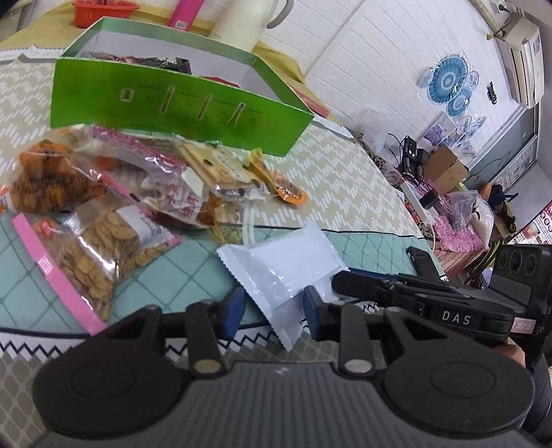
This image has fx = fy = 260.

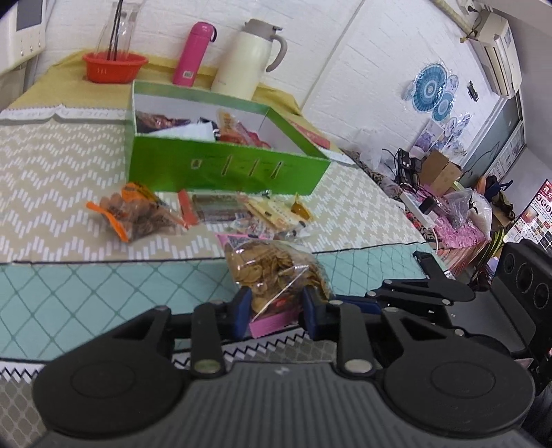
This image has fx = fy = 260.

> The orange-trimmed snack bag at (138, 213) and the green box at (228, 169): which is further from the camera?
green box
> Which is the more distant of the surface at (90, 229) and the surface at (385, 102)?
surface at (385, 102)
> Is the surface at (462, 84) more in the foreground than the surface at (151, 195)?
no
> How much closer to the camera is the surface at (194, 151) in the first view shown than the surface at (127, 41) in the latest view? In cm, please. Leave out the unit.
21.3
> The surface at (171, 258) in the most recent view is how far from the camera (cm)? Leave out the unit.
21.1
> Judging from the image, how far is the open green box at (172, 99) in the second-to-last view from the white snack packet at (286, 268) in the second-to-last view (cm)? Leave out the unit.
17.3
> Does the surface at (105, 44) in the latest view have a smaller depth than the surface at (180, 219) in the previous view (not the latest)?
no
